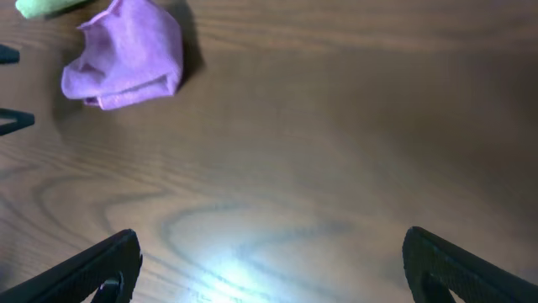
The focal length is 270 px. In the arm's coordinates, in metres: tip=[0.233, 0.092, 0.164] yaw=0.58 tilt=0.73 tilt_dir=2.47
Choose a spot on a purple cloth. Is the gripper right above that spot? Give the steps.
Purple cloth: pixel (126, 71)
Where the gripper would land: (317, 233)
Gap right in the image ≈ -0.209 m
Gap up in the image ≈ 0.179 m
Image right, in the arm's axes = (cos(yaw), sin(yaw)) = (cos(0.58), sin(0.58)) = (0.836, 0.548)
Image up, in the arm's axes = (-sin(yaw), cos(yaw)) = (-0.548, 0.836)
Move = gap right × image right + gap up × image up = -0.209 × (0.836, 0.548) + 0.179 × (-0.548, 0.836) = (-0.273, 0.035) m
Target = tip + move = (0.233, 0.092) + (-0.273, 0.035) = (-0.040, 0.127) m
Length of the move = √((-0.273)² + 0.035²) = 0.275 m
Lined up (within 0.02 m)? 0.275 ≥ 0.02, so no
